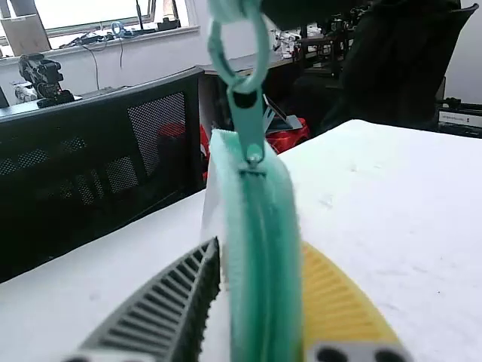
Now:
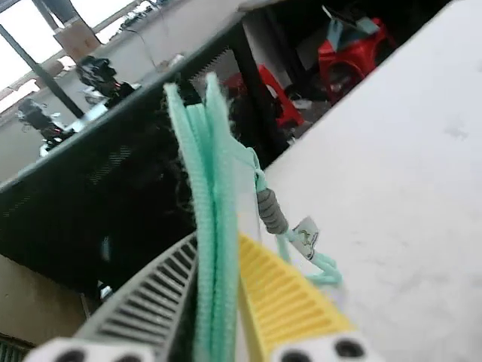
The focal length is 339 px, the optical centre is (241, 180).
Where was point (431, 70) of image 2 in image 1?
[323, 160]
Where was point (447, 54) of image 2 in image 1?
[336, 153]
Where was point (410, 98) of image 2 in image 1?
[303, 174]
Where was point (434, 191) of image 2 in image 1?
[300, 237]
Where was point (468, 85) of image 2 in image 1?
[342, 176]
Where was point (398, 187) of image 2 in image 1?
hidden
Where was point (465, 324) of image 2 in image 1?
hidden
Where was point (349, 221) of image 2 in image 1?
hidden
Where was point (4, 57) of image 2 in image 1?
out of view
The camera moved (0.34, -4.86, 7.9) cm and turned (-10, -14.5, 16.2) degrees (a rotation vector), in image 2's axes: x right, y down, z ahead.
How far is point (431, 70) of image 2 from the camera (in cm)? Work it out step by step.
Same point in image 1: (323, 160)
Lens distortion: small
Corrected for the turn = (323, 160) rotated by (10, 14.5, -16.2) degrees = (406, 56)
Parallax in x = 406 - 431 = -25 px
Pixels from centre = 406 - 241 = 165 px
Depth = (focal length * move right - pixels from centre * move ahead) / parallax = (339 * 0.34 - 165 * 7.9) / (-25) = (115.26 - 1303.5) / (-25) = -1188.24 / (-25) = 47.5 cm
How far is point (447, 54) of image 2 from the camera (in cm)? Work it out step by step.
Same point in image 1: (336, 153)
Lens distortion: small
Corrected for the turn = (336, 153) rotated by (10, 14.5, -16.2) degrees = (420, 43)
Parallax in x = 420 - 447 = -27 px
Pixels from centre = 420 - 241 = 179 px
Depth = (focal length * move right - pixels from centre * move ahead) / parallax = (339 * 0.34 - 179 * 7.9) / (-27) = (115.26 - 1414.1) / (-27) = -1298.84 / (-27) = 48.1 cm
